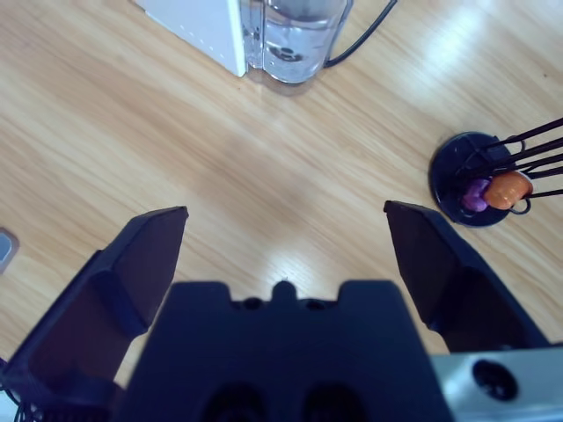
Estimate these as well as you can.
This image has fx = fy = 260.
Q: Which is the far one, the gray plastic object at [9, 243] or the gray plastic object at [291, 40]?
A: The gray plastic object at [9, 243] sits farther back.
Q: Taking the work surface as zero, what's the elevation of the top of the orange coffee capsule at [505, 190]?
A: It reaches 7.9 centimetres.
